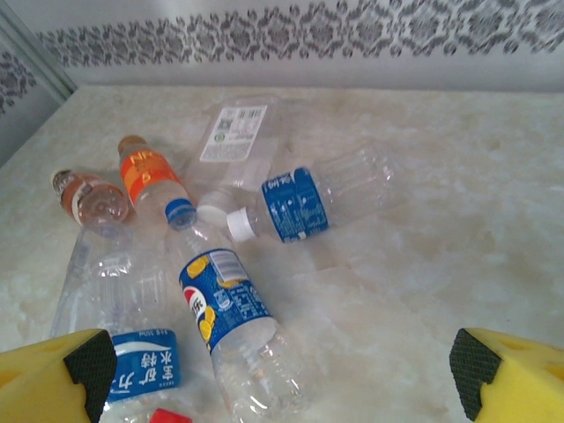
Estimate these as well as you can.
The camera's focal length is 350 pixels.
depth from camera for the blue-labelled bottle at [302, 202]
~30.2 centimeters

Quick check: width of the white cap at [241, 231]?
~2.1 centimeters

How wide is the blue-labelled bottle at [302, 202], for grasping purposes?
~6.0 centimeters

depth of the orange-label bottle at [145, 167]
~38.3 centimeters

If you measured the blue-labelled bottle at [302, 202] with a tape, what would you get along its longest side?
~15.9 centimeters

